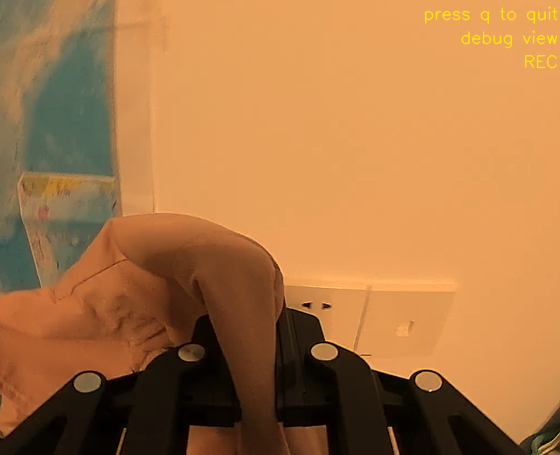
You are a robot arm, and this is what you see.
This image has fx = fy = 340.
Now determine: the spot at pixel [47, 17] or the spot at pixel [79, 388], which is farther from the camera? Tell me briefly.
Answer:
The spot at pixel [47, 17].
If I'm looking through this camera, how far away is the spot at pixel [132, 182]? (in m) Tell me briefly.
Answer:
Approximately 0.266 meters.
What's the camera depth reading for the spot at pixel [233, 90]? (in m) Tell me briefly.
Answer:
0.235 meters.
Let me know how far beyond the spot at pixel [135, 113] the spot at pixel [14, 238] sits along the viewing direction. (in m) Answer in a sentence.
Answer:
My estimate is 0.052 meters.
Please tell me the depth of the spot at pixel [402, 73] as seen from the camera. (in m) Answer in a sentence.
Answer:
The spot at pixel [402, 73] sits about 0.224 meters away.
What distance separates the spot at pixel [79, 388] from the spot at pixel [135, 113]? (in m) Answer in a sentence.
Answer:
That's roughly 0.233 meters.
